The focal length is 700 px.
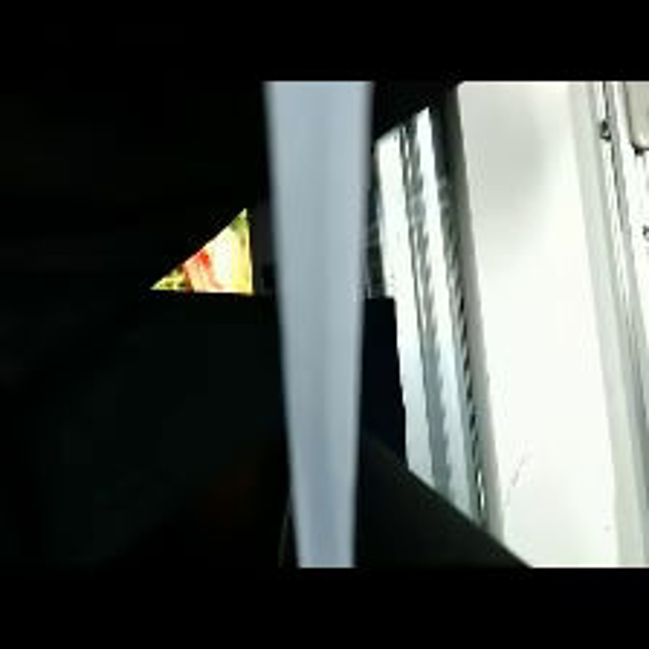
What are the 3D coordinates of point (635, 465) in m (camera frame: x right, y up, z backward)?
(0.159, -0.062, -0.333)

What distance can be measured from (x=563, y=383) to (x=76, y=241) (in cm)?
22.5

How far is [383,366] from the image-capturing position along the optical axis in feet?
1.01

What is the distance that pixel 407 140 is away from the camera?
1.064 ft

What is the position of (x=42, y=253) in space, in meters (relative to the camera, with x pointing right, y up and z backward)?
(-0.091, 0.029, -0.243)

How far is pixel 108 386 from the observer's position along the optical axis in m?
0.27

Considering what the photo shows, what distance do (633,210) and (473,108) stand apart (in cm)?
9.2

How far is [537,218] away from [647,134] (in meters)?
0.07

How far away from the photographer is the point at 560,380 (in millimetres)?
328

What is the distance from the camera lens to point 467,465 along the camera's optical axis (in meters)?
0.31

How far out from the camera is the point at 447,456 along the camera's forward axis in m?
0.31

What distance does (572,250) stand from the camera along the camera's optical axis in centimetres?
33.5

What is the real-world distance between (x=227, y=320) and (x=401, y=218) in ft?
0.33

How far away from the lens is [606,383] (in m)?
0.33

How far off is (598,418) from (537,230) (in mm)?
94

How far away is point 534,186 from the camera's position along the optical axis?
33.4cm

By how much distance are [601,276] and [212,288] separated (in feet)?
0.62

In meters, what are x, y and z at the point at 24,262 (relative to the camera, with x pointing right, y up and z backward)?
(-0.096, 0.026, -0.242)
